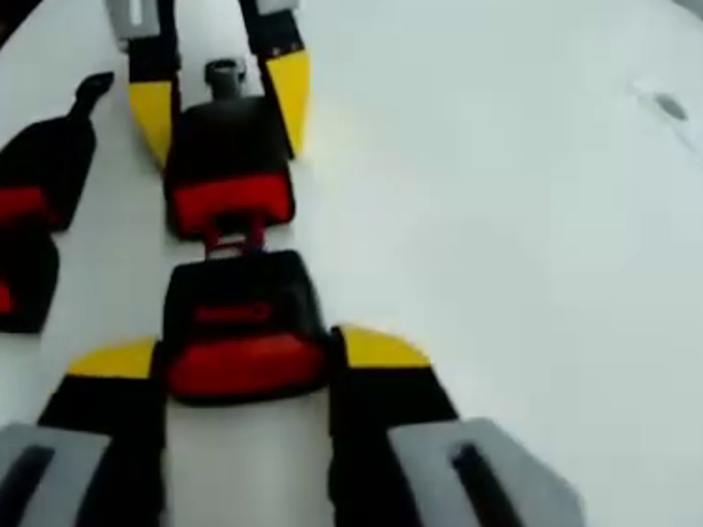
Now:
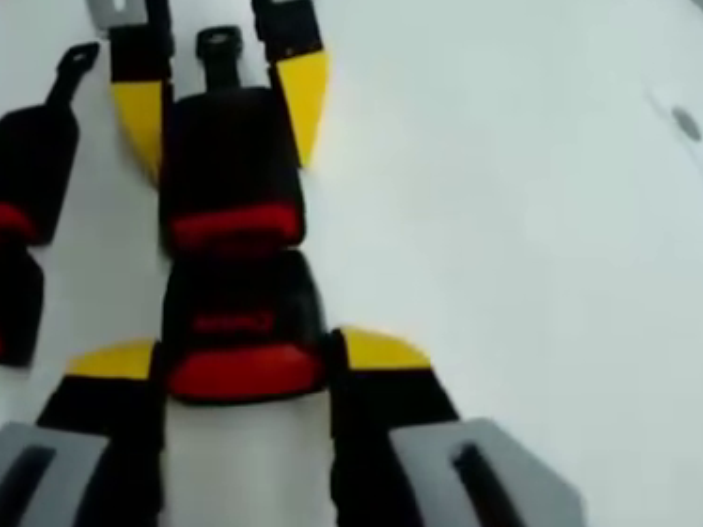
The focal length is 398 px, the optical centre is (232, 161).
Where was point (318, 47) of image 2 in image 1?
[300, 48]
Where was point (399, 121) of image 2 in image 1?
[384, 122]
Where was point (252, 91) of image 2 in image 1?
[250, 99]
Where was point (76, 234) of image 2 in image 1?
[91, 226]
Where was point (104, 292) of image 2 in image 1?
[116, 271]
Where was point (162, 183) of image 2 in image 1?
[168, 165]
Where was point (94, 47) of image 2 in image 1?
[109, 75]
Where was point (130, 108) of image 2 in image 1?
[144, 109]
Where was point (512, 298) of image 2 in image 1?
[501, 262]
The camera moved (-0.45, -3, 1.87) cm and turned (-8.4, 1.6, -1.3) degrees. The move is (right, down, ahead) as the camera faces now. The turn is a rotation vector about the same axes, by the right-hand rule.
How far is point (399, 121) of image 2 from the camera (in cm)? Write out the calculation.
In image 1: (384, 122)
Lens distortion: too large to triangulate
Depth by eye ~ 18.6 cm
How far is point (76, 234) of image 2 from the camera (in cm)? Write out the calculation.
In image 1: (91, 226)
Lens distortion: too large to triangulate
Depth by eye ~ 16.5 cm
